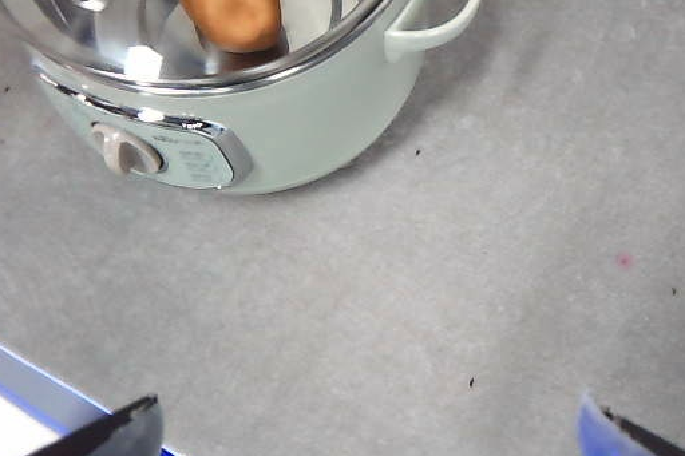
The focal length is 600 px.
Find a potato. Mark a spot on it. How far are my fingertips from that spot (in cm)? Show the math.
Where the fingertips would meet: pixel (382, 412), depth ≈ 13.4 cm
Potato: pixel (228, 11), depth ≈ 33.4 cm
Ahead = object depth − fingertip depth = 33.4 − 13.4 = 20.0 cm
Right of the fingertips ≈ -8.5 cm
Down from the fingertips ≈ -18.3 cm
Total distance = √(ahead² + right² + down²) = √(20.0² + (-8.5)² + (-18.3)²) = 28.4 cm
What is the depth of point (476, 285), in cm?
40.8
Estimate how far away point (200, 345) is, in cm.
39.8
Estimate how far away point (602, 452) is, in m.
0.121
